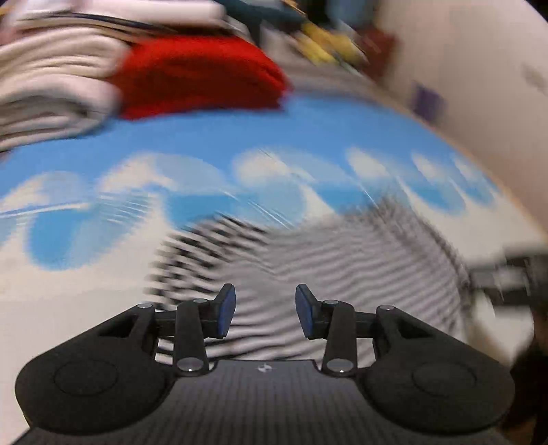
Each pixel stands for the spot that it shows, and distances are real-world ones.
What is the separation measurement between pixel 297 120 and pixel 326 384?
34.76 inches

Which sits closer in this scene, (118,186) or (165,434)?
(165,434)

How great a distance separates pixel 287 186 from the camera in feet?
1.723

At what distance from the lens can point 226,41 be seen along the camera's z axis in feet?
2.173

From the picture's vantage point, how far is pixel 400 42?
119.1 cm

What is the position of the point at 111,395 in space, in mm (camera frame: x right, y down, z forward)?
(-36, 39, 41)

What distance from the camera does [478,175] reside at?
850 millimetres

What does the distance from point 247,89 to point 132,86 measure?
1.183 ft

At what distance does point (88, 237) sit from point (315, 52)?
1.459 metres

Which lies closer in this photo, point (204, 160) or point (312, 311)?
point (312, 311)

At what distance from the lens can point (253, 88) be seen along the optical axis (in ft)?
2.383

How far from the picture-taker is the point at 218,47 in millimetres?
620

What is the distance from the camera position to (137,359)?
0.056 m

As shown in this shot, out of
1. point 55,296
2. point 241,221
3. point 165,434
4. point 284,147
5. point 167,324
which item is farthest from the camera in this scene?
point 284,147

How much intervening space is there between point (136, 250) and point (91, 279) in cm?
8.4

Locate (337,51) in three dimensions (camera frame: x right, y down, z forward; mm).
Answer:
(428, -1079, 1233)

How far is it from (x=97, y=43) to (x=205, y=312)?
0.846 meters

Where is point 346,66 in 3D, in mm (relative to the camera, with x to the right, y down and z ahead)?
(505, -1032, 1329)

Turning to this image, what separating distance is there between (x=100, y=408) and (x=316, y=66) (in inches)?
60.54

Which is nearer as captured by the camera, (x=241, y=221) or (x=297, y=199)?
(x=241, y=221)

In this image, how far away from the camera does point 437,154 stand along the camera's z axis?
88.4cm

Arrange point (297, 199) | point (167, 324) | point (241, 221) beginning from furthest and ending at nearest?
point (297, 199)
point (241, 221)
point (167, 324)

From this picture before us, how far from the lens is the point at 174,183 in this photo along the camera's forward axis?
0.474 meters
